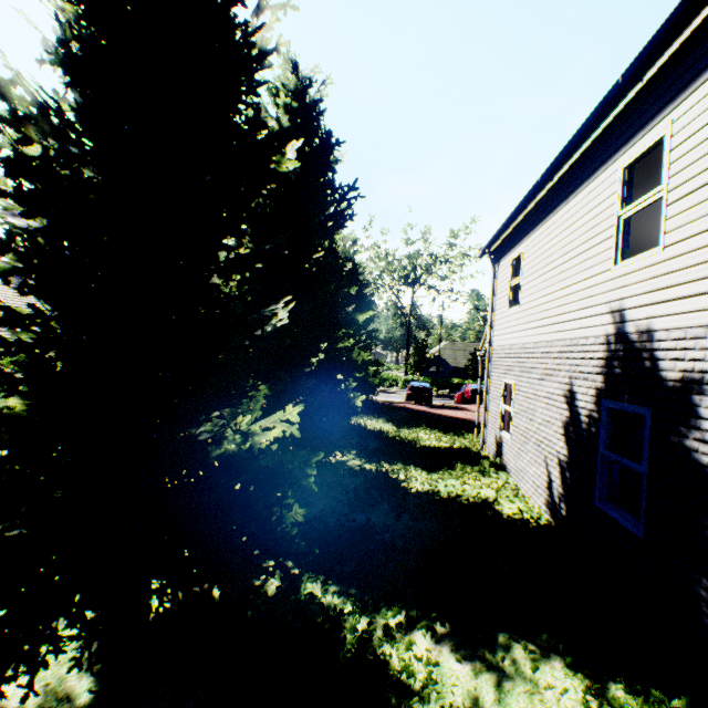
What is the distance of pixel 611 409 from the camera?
5258mm

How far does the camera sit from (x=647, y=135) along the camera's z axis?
4707 millimetres

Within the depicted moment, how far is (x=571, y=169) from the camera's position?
672 centimetres

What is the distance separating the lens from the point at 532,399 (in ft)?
26.2

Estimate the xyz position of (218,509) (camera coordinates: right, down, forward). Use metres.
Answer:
(-1.70, 1.94, 4.43)

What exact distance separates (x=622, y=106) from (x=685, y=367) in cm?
387

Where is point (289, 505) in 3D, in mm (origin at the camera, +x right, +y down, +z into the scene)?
(-766, 1786, 4188)

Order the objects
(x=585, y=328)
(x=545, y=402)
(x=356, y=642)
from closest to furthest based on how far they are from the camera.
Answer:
(x=356, y=642) < (x=585, y=328) < (x=545, y=402)

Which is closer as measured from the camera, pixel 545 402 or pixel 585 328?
pixel 585 328

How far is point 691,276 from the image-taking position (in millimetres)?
3840

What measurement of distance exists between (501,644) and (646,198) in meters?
5.83

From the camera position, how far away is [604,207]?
561 centimetres

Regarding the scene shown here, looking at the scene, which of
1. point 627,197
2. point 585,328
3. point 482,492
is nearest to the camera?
point 627,197

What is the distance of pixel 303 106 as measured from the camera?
408 inches

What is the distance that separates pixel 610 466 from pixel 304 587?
5109 mm

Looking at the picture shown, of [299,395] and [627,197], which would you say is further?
[299,395]

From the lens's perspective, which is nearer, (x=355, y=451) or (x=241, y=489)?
(x=241, y=489)

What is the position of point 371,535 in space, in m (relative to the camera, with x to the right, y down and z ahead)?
(0.34, 3.61, 7.02)

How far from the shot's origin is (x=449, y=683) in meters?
3.76

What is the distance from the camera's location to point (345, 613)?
500cm

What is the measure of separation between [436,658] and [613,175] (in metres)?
7.11

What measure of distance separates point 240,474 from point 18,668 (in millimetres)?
2547

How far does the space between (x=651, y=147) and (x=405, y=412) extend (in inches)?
536
